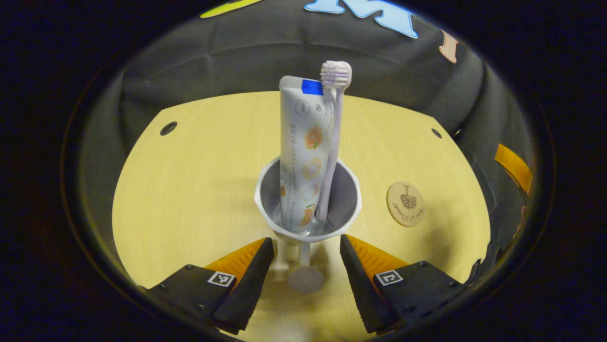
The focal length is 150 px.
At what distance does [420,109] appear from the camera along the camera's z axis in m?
0.510

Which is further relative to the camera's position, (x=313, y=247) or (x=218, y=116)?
(x=218, y=116)

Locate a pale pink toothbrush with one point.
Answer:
(334, 142)

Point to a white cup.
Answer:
(348, 199)

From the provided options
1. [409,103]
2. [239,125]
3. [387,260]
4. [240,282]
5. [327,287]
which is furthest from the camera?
[409,103]

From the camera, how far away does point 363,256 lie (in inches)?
3.90

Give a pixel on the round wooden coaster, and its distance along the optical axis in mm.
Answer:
(405, 204), 247 mm

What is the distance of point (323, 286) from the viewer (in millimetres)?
161

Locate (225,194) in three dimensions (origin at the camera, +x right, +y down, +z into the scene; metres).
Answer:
(-0.129, 0.038, 0.223)

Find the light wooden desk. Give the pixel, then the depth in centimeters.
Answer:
(213,190), 22.4 centimeters

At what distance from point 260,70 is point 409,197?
584 mm

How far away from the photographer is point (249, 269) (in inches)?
3.28

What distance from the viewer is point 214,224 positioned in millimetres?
193

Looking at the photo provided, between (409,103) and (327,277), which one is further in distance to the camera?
(409,103)

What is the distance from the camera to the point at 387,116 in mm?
432

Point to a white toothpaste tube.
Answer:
(303, 152)

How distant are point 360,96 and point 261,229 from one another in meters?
0.587

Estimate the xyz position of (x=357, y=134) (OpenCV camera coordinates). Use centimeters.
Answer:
(12.9, -11.2, 34.6)

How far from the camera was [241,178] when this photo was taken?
0.243 metres

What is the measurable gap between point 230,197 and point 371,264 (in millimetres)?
220

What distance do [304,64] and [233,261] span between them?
55.3 centimetres

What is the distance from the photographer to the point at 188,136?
0.957 feet
